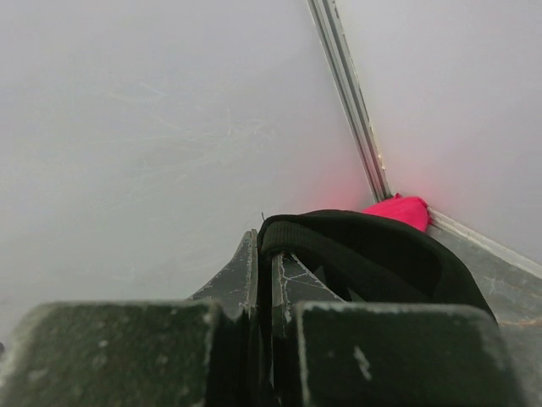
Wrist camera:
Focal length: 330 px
more distant of the spot at pixel 187,263 / the spot at pixel 82,188 = The spot at pixel 187,263.
the spot at pixel 203,338 range from camera = 32 mm.
the spot at pixel 325,54 depth value = 632 mm.
depth of the spot at pixel 275,165 = 675 mm.
distance from camera to the spot at pixel 519,345 = 445 mm.
the spot at pixel 325,54 to the spot at pixel 82,188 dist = 498 mm.
the spot at pixel 472,232 depth estimate = 600 mm.
